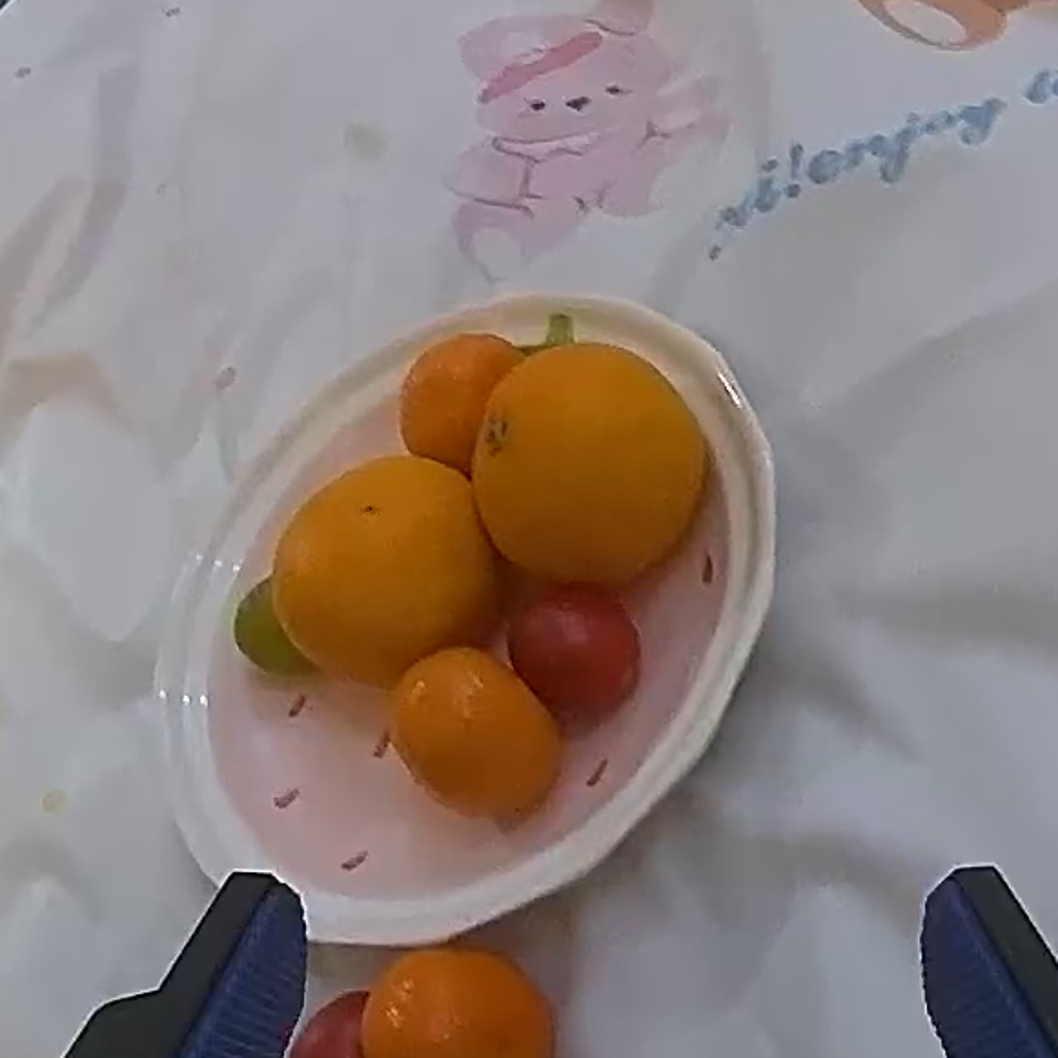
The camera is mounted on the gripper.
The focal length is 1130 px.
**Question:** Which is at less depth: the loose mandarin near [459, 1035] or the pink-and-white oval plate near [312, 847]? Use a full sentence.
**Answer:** From the camera's viewpoint, the closer of the loose mandarin near [459, 1035] and the pink-and-white oval plate near [312, 847] is the loose mandarin.

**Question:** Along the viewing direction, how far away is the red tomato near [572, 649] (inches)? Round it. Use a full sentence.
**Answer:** The depth of the red tomato near [572, 649] is 11 in.

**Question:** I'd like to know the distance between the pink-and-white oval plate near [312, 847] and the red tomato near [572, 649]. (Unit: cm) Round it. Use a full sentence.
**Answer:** In the real scene, the pink-and-white oval plate near [312, 847] and the red tomato near [572, 649] are separated by 10 cm, point to point.

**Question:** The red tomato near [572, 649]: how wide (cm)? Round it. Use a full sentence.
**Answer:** For the red tomato near [572, 649], the width is 3 cm.

